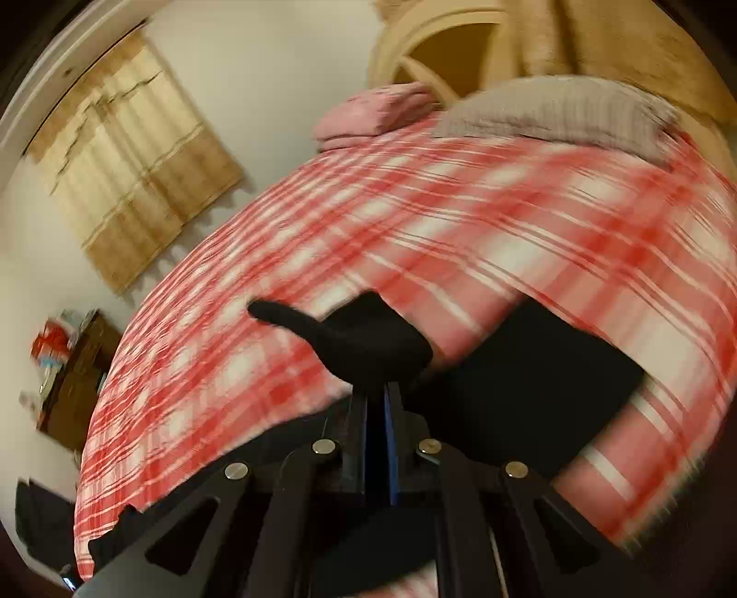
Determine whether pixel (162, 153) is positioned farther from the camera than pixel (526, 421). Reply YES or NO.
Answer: YES
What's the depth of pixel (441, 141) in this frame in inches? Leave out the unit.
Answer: 25.0
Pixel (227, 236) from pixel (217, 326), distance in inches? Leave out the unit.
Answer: 25.8
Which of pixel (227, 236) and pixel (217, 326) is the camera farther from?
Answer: pixel (227, 236)
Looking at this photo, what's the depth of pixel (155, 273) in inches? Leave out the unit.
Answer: 73.9
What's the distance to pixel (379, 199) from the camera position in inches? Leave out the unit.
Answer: 21.1
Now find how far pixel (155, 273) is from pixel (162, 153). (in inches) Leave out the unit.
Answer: 39.4
